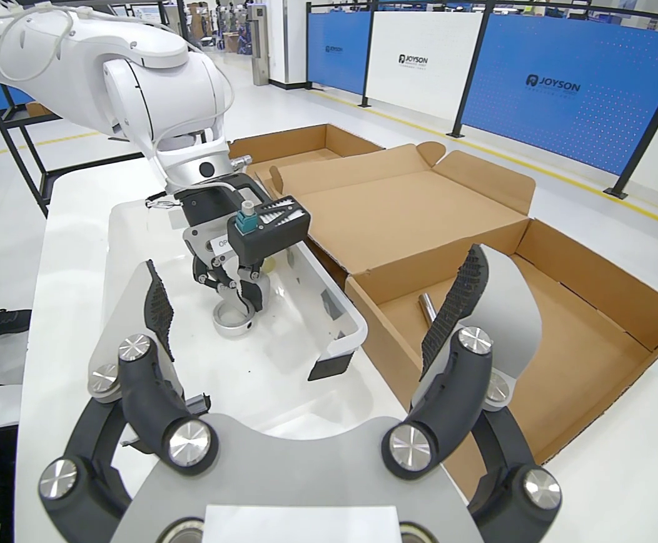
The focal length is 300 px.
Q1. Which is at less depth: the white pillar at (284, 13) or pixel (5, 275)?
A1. pixel (5, 275)

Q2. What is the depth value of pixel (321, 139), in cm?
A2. around 75.8 centimetres

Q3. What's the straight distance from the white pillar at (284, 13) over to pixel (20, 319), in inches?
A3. around 174.0 inches

